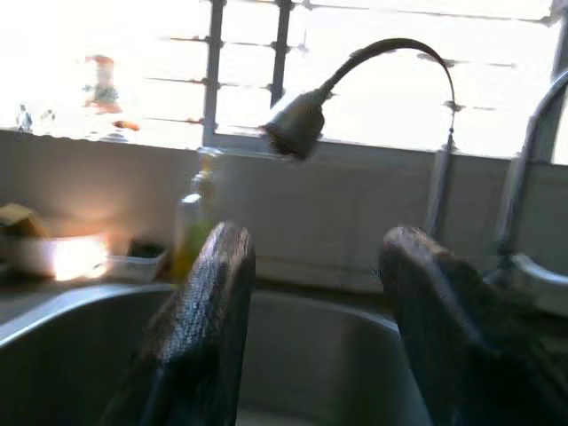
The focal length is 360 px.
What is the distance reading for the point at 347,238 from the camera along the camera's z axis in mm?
525

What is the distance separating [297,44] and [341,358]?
1.571 feet

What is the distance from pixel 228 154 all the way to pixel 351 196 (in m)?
0.189

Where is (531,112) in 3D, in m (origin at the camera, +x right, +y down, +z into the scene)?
(0.271, -0.105, 0.392)

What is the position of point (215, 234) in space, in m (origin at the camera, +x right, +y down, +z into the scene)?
(-0.018, 0.007, 0.094)

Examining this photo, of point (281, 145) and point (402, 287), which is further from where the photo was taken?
point (281, 145)

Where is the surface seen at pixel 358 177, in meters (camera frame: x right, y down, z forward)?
(0.108, -0.043, 0.514)

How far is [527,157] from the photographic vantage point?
0.398m

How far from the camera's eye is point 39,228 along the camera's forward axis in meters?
0.454

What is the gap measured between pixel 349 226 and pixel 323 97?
26.0cm

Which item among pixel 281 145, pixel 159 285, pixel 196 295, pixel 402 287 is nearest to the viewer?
pixel 196 295

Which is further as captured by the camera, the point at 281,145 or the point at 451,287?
the point at 281,145

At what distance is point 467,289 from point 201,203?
1.447 feet

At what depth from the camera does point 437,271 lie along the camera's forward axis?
75 millimetres

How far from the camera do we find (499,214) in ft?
1.597

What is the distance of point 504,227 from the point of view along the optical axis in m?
0.408

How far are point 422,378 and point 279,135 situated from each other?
9.30 inches

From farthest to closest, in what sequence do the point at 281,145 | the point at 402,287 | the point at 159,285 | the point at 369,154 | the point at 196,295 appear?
the point at 369,154
the point at 159,285
the point at 281,145
the point at 402,287
the point at 196,295

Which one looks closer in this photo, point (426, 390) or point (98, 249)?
point (426, 390)

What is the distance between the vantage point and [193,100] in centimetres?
62.2

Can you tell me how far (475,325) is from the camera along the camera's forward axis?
0.061 meters

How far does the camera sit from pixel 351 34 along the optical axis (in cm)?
59.3

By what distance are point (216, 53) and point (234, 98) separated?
7.7cm
